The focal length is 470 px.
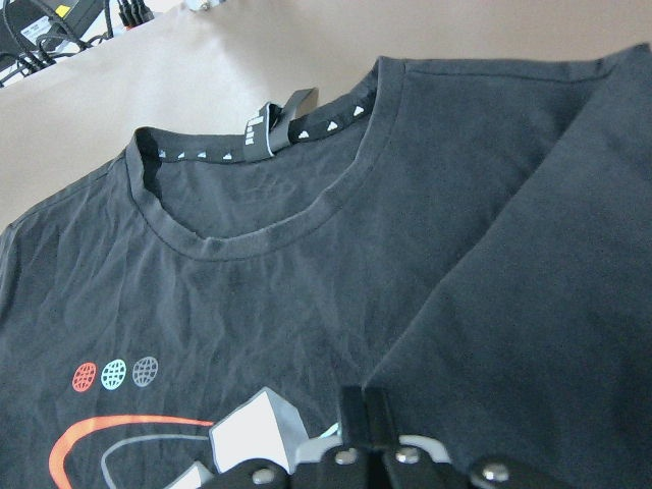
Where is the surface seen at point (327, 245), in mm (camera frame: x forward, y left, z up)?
(278, 0, -1)

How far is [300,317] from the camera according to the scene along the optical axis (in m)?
0.264

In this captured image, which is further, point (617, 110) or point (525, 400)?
point (617, 110)

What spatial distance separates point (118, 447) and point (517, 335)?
0.223 metres

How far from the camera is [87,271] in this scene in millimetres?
348

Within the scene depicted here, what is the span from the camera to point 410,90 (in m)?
0.299

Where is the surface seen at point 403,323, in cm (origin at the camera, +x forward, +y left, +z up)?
(23.5, -3.8, -4.0)

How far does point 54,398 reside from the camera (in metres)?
0.303

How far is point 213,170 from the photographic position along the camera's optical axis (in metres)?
0.343

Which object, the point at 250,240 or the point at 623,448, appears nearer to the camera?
the point at 623,448

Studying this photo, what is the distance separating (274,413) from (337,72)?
0.248 meters

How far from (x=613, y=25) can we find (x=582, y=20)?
0.75 inches

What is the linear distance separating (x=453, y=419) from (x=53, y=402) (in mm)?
254

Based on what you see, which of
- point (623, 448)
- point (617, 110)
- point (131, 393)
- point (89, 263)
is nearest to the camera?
point (623, 448)

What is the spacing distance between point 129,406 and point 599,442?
24.4cm

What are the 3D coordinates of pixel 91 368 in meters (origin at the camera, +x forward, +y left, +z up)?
(0.304, 0.153, -0.081)

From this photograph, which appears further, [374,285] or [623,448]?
[374,285]

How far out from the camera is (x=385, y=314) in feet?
0.786

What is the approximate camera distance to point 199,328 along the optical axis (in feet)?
0.939

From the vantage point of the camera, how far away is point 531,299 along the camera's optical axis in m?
0.209

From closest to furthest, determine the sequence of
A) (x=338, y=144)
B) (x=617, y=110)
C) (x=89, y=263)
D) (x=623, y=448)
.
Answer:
1. (x=623, y=448)
2. (x=617, y=110)
3. (x=338, y=144)
4. (x=89, y=263)

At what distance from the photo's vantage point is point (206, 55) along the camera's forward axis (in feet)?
1.423

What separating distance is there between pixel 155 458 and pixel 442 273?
0.600 feet
